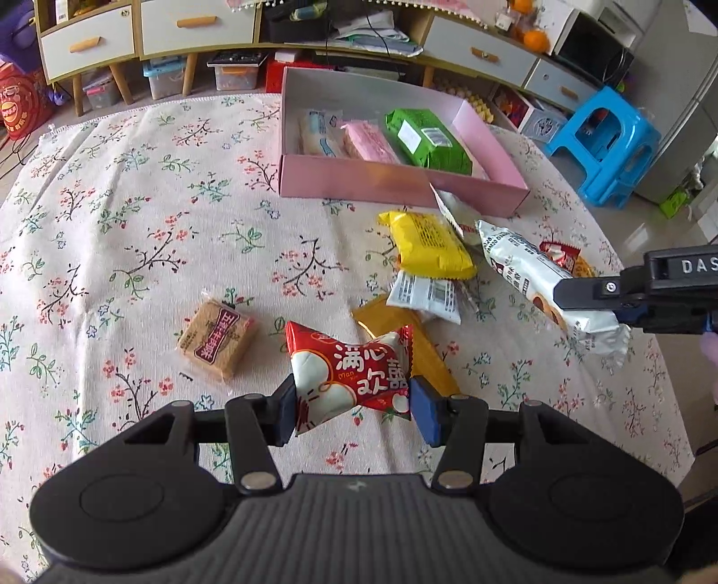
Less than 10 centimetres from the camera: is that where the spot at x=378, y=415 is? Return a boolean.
False
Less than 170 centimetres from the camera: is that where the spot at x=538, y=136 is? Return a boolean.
True
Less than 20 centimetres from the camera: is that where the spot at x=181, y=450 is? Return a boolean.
True
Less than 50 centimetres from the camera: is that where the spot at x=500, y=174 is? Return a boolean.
True
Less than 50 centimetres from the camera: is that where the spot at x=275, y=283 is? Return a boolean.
True
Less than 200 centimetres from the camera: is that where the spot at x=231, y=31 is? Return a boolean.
True
